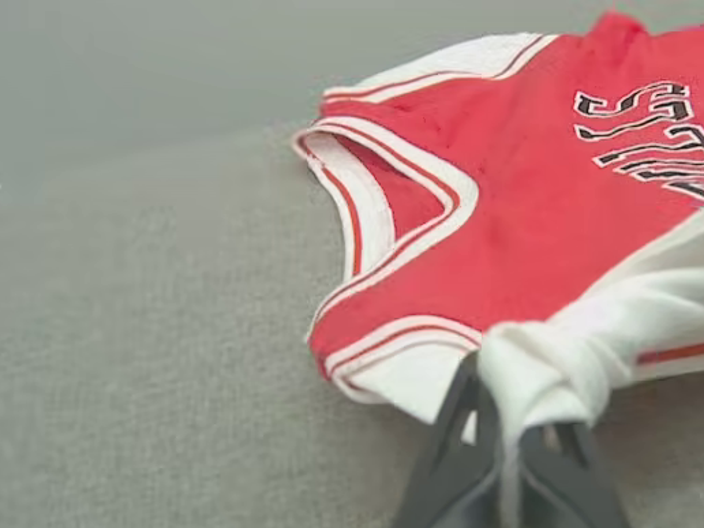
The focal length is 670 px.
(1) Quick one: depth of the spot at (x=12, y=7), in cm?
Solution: 61.3
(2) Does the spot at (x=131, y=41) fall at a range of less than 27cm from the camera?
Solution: no
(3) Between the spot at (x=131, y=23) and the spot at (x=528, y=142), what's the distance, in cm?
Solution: 43.1
